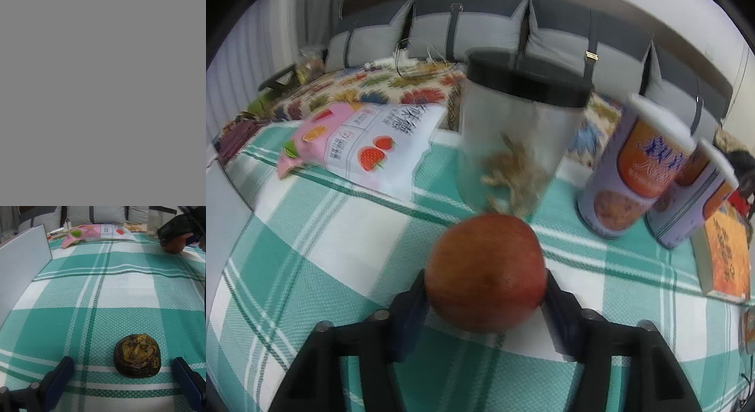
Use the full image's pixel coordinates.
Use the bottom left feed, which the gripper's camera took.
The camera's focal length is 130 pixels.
Query: For a two-finger grasp, how wide is the dark brown mangosteen @ (137, 356), in cm?
Result: 3.8
Query: Is the apple @ (173, 246) nearer to the camera than the dark brown mangosteen @ (137, 356), or the other way round?
Result: dark brown mangosteen
